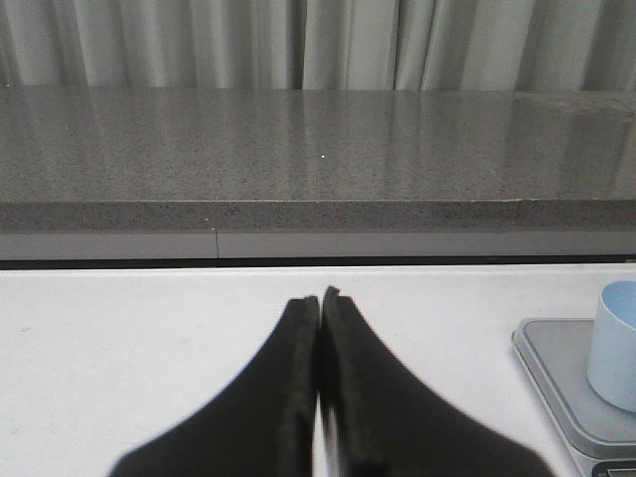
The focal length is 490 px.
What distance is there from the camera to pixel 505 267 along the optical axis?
2.084 feet

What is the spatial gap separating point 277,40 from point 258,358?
3.584 feet

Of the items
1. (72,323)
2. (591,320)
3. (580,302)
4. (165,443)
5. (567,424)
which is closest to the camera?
(165,443)

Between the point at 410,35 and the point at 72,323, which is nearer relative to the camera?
the point at 72,323

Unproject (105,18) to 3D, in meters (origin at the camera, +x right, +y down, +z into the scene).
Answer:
(-0.469, -0.436, 1.083)

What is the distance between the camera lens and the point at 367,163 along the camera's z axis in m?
0.71

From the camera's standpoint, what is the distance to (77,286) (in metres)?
0.58

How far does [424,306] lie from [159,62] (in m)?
0.86

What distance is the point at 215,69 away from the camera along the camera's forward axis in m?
1.13

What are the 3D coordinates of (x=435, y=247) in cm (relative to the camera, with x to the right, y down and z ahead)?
(15.1, 4.1, 63.2)

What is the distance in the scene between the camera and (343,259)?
25.07 inches

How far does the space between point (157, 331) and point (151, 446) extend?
1.587 ft

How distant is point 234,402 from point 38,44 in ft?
4.15

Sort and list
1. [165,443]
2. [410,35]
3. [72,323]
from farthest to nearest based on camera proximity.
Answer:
[410,35]
[72,323]
[165,443]

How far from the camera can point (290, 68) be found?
3.704 ft

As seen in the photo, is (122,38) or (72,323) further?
(122,38)

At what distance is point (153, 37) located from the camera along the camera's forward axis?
108.4cm

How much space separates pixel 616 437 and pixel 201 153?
0.60 metres

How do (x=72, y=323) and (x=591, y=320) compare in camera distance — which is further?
(x=72, y=323)

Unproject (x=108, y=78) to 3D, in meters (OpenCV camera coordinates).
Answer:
(-0.486, -0.320, 1.135)

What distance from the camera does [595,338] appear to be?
0.39m

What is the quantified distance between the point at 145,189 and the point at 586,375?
0.51 metres

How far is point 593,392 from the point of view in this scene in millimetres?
398
